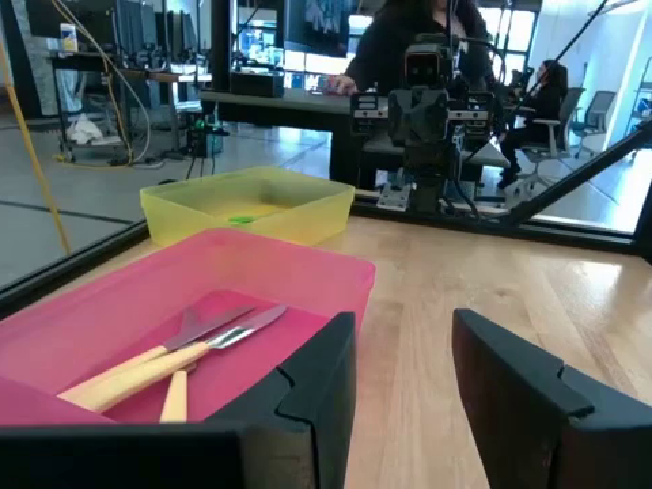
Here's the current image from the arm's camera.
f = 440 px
Q: Estimate depth: pixel (11, 141). No need to be exact.
A: 4404 millimeters
Q: Please report the distance between the lens and pixel (228, 340). No need to be exact.
A: 391 millimeters
Q: distance camera pixel (534, 412)
No need to be exact.
A: 63 millimeters
